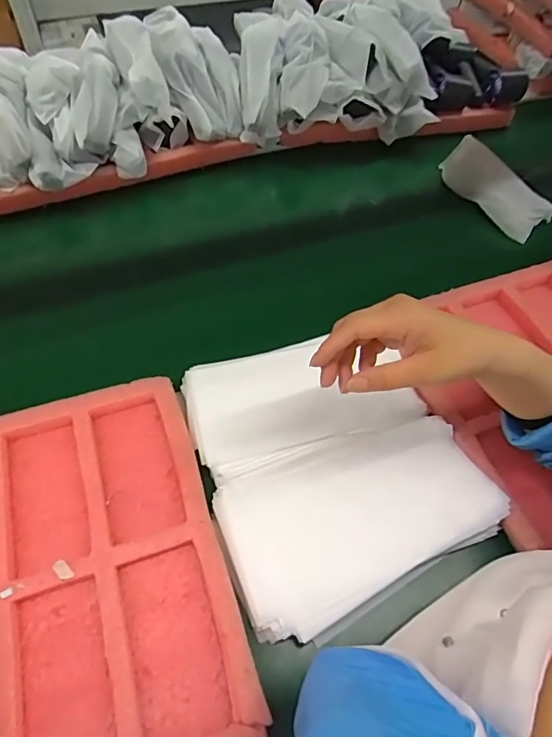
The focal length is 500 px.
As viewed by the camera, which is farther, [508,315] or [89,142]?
[89,142]

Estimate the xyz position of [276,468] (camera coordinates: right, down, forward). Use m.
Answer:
(0.000, 0.097, 0.480)

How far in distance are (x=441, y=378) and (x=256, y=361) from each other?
0.23m

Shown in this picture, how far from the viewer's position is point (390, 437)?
19.49 inches

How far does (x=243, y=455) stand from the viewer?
0.48m

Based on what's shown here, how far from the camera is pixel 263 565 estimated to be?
1.418 feet

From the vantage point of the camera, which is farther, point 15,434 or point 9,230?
point 9,230

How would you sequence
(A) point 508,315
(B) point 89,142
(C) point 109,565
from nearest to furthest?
(C) point 109,565 → (A) point 508,315 → (B) point 89,142

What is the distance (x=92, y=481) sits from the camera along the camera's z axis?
1.486 ft

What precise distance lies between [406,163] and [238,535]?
71.7 cm

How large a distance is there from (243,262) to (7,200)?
336mm

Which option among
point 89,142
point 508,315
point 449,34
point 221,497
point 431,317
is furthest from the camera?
point 449,34

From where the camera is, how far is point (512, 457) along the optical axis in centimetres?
51.4

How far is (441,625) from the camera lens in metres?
0.32

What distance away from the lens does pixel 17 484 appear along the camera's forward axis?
46.7 centimetres

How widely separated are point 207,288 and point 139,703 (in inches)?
18.74

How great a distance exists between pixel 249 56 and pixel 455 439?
64.1 cm

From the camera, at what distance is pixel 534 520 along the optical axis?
1.539 feet

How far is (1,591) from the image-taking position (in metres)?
0.40

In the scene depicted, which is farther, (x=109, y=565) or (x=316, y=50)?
(x=316, y=50)

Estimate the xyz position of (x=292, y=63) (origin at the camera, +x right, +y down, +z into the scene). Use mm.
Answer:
(26, -482, 786)

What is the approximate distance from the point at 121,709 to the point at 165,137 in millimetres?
720

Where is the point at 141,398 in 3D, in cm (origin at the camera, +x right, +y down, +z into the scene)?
(-14.0, 3.1, 51.6)
